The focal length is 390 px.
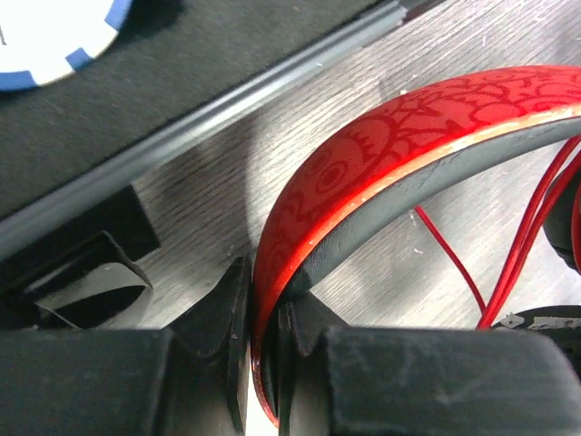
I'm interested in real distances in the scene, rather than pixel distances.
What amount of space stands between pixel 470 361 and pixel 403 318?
20.6cm

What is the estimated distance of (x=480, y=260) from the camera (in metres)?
0.254

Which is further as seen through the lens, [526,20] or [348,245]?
[526,20]

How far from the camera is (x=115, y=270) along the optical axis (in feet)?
0.253

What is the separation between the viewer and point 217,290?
10.0 centimetres

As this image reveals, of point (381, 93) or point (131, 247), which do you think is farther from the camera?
point (381, 93)

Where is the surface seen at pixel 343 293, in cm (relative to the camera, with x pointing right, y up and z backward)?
(2.5, -3.6, -18.9)

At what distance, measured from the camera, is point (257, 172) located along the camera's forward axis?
13.6cm

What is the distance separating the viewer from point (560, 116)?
80 mm

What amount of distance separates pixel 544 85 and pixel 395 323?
17.0 cm

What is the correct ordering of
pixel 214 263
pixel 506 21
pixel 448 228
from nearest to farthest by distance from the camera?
pixel 214 263
pixel 506 21
pixel 448 228

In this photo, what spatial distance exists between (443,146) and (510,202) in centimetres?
19.7

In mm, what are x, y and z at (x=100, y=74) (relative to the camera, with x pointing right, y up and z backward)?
(-27, 20, -54)

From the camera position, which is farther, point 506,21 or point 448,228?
point 448,228

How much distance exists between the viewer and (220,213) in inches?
5.25

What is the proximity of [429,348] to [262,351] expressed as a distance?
7.1 centimetres

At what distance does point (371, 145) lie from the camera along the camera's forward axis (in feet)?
0.284

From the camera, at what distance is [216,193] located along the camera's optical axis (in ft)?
0.426

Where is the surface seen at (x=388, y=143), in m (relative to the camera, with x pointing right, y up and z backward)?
(0.021, 0.016, -0.084)

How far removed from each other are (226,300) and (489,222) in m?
0.200

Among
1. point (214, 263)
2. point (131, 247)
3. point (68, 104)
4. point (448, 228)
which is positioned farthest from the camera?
point (448, 228)

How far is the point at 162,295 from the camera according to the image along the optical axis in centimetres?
13.3
